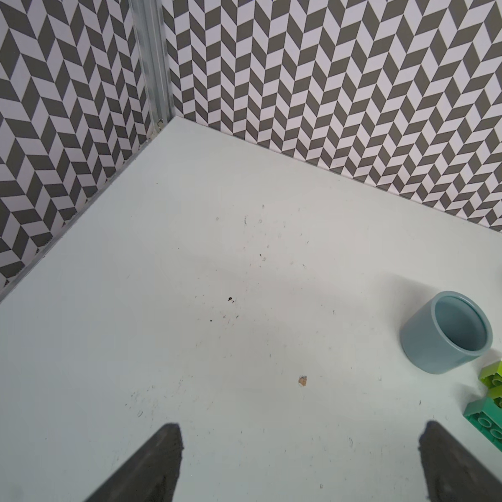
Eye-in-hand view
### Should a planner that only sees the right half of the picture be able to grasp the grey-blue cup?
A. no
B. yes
B. yes

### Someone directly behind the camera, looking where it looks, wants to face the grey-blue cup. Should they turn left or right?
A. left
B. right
B. right

